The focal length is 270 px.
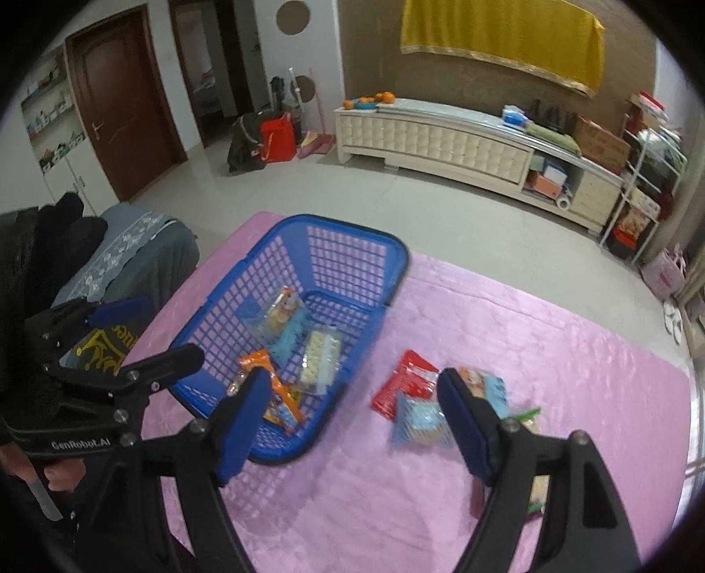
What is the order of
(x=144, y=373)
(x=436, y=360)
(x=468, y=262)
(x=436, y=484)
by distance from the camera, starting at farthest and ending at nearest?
(x=468, y=262), (x=436, y=360), (x=436, y=484), (x=144, y=373)

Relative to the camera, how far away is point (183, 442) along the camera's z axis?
0.063 metres

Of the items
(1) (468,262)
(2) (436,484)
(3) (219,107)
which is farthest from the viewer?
(3) (219,107)

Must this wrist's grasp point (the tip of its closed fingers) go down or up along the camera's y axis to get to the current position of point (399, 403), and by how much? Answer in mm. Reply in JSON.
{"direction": "down", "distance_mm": 84}

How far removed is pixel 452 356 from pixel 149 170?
3002 mm

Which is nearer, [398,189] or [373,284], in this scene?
[373,284]

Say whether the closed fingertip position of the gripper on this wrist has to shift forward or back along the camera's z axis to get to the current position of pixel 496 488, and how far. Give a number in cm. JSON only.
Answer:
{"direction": "back", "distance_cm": 8.0}

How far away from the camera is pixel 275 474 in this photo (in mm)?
260

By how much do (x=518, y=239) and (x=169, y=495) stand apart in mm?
1453

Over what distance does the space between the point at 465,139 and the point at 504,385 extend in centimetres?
130.7

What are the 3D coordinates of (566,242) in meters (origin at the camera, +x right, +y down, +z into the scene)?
(1.115, -0.300, 1.069)

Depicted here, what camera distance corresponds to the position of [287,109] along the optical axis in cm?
153.1

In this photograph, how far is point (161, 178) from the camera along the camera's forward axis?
1979mm

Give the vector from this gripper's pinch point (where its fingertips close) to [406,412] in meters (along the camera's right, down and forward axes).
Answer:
(0.057, 0.090, 0.150)

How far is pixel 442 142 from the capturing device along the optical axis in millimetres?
1208

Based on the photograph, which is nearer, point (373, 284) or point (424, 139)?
point (373, 284)

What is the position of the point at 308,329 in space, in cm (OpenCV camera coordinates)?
(-6.4, 4.2, 37.7)

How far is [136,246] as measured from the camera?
574 millimetres

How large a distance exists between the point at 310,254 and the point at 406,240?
816 mm

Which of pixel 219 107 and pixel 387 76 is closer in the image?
pixel 387 76

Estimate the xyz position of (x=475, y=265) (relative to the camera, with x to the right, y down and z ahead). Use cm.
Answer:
(48.9, -13.7, 101.2)

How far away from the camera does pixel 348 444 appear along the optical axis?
282 millimetres

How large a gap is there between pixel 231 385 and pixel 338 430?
147mm

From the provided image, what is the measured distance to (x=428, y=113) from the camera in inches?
43.70

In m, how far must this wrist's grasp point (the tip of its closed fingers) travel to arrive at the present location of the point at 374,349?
0.230

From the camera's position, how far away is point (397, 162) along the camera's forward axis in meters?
1.429

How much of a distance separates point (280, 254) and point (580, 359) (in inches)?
19.04
